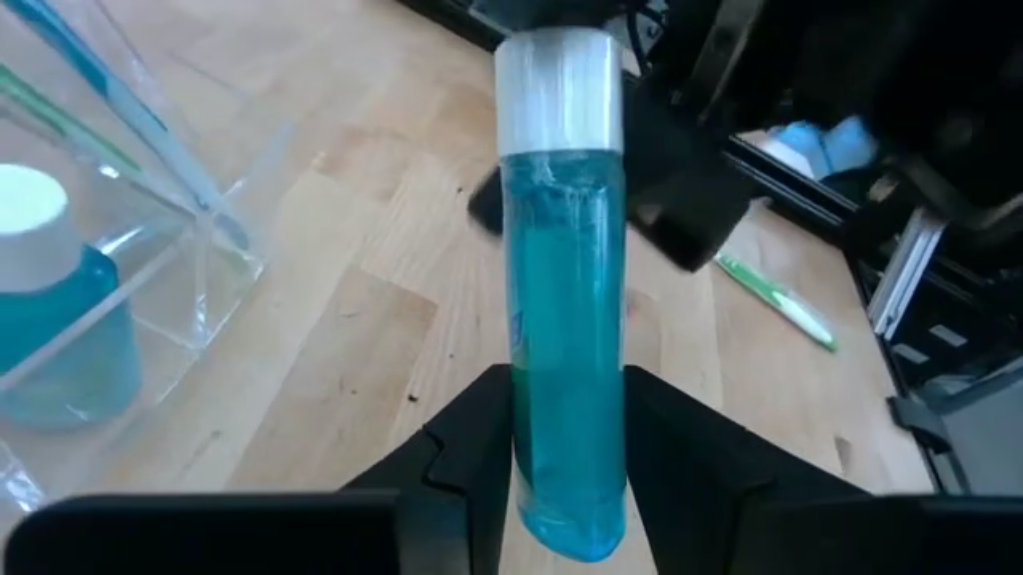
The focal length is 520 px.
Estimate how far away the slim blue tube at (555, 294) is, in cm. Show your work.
Physical size: about 1.9 cm
Edges: (507, 296), (624, 293)
Size in the image = sqrt((624 - 507)^2 + (296 - 293)^2) = 117 px
Depth = focal length * physical size / size in the image = 520 * 1.9 / 117 = 8.4 cm
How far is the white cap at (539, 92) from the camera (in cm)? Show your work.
Physical size: about 2.0 cm
Edges: (495, 94), (621, 89)
Size in the image = sqrt((621 - 495)^2 + (94 - 89)^2) = 126 px
Depth = focal length * physical size / size in the image = 520 * 2.0 / 126 = 8.3 cm
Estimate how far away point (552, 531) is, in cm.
9.1
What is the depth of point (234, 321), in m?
0.214
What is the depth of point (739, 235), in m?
0.448
